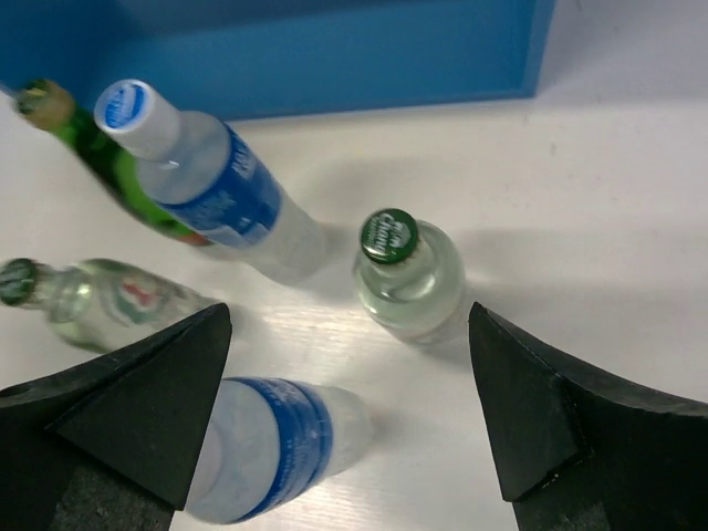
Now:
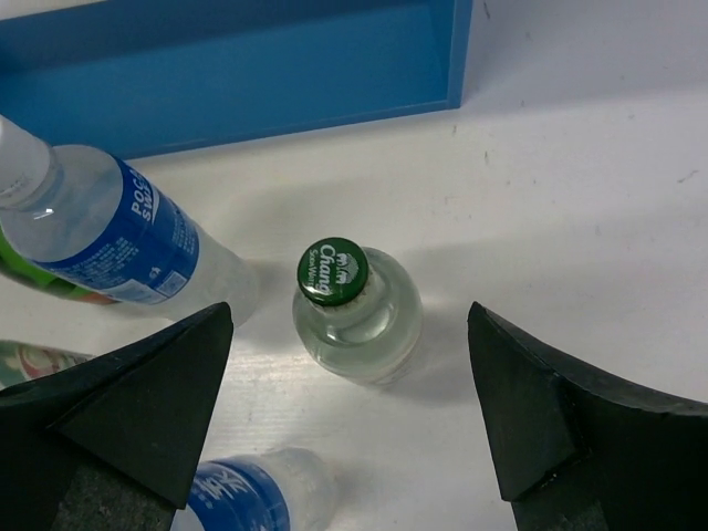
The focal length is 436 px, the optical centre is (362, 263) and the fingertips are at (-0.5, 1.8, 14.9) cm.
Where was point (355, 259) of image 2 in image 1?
[409, 228]
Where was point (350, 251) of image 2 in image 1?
[405, 221]
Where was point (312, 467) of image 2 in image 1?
[354, 405]
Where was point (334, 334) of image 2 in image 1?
[387, 292]
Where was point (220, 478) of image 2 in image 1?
[285, 389]
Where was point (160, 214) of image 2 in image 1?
[254, 173]
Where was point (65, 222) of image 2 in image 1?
[184, 174]
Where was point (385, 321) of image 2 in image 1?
[429, 285]
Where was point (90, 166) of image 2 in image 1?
[206, 130]
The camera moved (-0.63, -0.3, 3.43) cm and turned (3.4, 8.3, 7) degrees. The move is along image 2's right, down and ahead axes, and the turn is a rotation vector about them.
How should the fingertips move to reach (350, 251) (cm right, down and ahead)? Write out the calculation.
Match in image 1: (405, 221)
Lens distortion: small
Corrected for the turn = (405, 221) rotated by (-3.4, -8.3, -7) degrees = (338, 246)
Disparity in x = 338 − 350 = -12 px
Pixels from centre = 338 − 362 = -24 px
Depth = (focal length × move right − pixels from centre × move ahead) / disparity = (436 × (-0.63) − (-24) × 3.43) / (-12) = (-274.68 − (-82.32)) / (-12) = -192.36 / (-12) = 16.0 cm
Right of the camera = (x − centre x) × depth / focal length = (350 − 362) × 16.0 / 436 = -0.4 cm
Down from the camera = (y − centre y) × depth / focal length = (251 − 263) × 16.0 / 436 = -0.4 cm
From the fingertips = (right, down, depth) − fingertips = (-0.4, -0.4, 16.0) − (-0.5, 1.8, 14.9) = (0.1, -2.2, 1.1) cm
Between the fingers? no
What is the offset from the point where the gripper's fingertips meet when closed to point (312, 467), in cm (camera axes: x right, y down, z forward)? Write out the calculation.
Match in image 1: (354, 405)
Lens distortion: small
Corrected for the turn = (354, 405) rotated by (-3.4, -8.3, -7) degrees = (309, 440)
Disparity in y = 440 − 467 = -27 px
Pixels from centre = 440 − 263 = 177 px
Depth = (focal length × move down − pixels from centre × move ahead) / disparity = (436 × (-0.3) − 177 × 3.43) / (-27) = (-130.8 − 607.11) / (-27) = -737.91 / (-27) = 27.3 cm
Right of the camera = (x − centre x) × depth / focal length = (312 − 362) × 27.3 / 436 = -3.1 cm
Down from the camera = (y − centre y) × depth / focal length = (467 − 263) × 27.3 / 436 = 12.8 cm
From the fingertips = (right, down, depth) − fingertips = (-3.1, 12.8, 27.3) − (-0.5, 1.8, 14.9) = (-2.6, 11.0, 12.4) cm
Between the fingers? no
